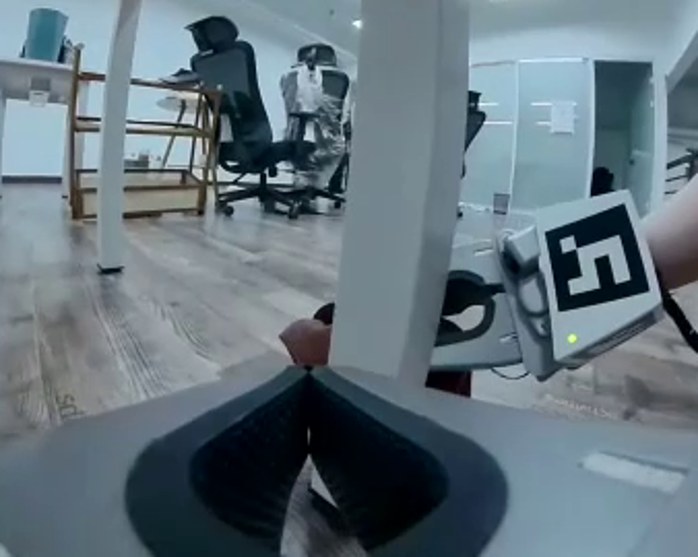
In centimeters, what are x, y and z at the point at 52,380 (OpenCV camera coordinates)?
(-33.9, 14.1, 27.4)

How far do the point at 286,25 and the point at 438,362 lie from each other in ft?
17.57

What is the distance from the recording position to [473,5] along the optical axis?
368.7 centimetres

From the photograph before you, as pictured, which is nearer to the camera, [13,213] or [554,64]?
[13,213]

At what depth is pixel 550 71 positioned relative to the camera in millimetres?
3514

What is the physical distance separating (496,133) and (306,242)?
4.29 m

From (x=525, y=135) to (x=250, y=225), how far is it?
4.34 meters

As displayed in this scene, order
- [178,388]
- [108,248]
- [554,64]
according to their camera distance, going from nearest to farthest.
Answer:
[178,388], [108,248], [554,64]

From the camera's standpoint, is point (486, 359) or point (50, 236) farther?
point (50, 236)

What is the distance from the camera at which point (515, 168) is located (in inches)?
162.54

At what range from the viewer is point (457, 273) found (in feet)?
0.79

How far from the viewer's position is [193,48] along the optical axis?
3.04 m

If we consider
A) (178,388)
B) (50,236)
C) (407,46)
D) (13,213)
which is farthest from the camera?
(13,213)

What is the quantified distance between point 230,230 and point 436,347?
1.18 meters

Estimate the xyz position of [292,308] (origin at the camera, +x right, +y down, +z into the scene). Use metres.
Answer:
(-0.107, 0.059, 0.594)

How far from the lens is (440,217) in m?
0.18

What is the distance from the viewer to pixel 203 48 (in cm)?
119.0

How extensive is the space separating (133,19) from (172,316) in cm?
65.6

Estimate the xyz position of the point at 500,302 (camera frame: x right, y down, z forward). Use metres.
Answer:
(0.108, 0.019, 0.219)

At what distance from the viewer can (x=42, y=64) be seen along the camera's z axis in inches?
31.40

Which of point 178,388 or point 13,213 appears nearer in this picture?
point 178,388

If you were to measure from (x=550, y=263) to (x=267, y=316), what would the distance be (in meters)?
0.46

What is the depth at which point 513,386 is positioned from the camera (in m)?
0.45
